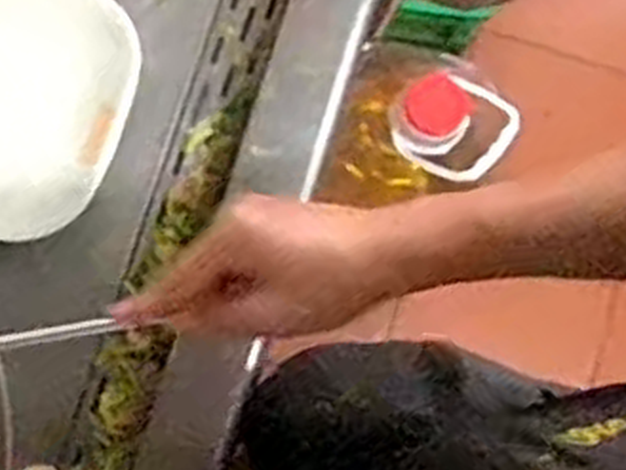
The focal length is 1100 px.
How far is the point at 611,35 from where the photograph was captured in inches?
74.28

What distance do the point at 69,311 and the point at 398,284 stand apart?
1.520 ft

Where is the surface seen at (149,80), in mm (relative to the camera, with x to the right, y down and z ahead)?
(-151, -142, 997)

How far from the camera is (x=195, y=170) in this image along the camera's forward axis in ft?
3.15

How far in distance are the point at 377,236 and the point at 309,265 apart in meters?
0.04

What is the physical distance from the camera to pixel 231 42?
1.00 metres

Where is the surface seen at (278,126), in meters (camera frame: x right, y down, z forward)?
(-0.030, -0.091, 0.926)

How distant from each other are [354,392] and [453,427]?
0.265 feet

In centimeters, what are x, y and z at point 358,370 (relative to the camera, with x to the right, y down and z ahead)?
(3.3, 10.4, 86.7)

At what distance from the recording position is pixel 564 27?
187.5cm

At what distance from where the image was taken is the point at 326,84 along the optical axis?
93.4 cm

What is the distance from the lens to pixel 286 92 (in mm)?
931

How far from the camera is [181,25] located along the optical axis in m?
1.01

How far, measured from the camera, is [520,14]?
1.86 m

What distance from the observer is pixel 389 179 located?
5.732ft
